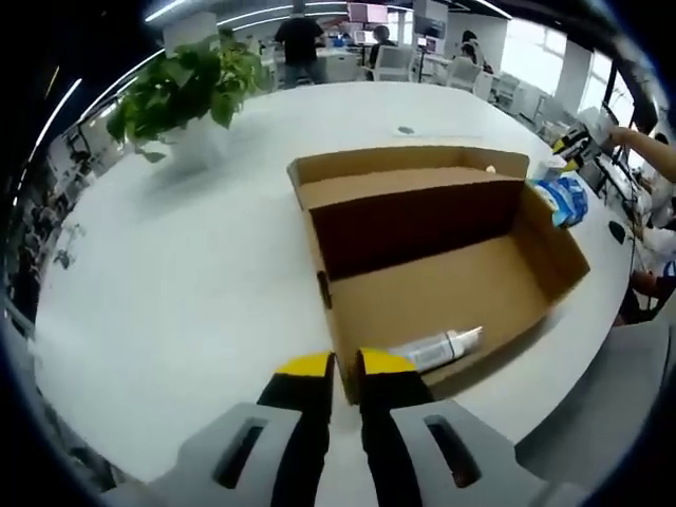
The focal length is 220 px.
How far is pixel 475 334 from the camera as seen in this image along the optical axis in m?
0.179

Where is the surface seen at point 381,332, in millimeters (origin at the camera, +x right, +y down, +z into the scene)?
(35, 79, 208)

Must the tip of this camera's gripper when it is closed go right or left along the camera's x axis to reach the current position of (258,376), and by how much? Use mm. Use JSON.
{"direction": "left", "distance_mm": 85}

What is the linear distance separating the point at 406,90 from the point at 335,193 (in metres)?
0.828

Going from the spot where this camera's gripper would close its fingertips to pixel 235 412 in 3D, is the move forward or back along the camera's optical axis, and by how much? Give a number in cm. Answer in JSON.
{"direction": "back", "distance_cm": 7.6}

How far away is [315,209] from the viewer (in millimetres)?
187

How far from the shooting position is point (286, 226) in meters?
0.292

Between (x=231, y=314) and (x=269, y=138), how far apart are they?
41.2 cm

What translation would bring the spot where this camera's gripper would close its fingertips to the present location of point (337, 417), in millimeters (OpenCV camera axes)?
(-5, 102, 39)

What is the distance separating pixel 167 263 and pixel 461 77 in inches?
129.18

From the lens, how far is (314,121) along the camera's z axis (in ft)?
1.634

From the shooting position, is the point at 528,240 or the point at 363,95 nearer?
the point at 528,240

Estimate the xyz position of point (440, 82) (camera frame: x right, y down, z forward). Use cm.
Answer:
(123.0, -218.7, 208.9)

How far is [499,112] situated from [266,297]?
1134mm

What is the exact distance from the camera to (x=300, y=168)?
307mm

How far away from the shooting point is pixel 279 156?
401 millimetres

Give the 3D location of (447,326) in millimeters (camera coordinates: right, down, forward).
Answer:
(105, 78, 206)

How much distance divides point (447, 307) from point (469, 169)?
0.244 m

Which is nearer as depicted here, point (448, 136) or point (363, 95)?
point (448, 136)

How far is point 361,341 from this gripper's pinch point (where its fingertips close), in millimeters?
88

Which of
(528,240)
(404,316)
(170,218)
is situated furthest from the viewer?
(170,218)

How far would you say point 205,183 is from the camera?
14.60 inches

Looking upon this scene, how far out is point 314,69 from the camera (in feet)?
6.499

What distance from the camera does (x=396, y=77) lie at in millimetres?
1942

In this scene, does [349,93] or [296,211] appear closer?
[296,211]

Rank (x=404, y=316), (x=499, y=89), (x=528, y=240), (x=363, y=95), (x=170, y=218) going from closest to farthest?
(x=404, y=316) → (x=528, y=240) → (x=170, y=218) → (x=363, y=95) → (x=499, y=89)

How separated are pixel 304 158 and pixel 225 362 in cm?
28.5
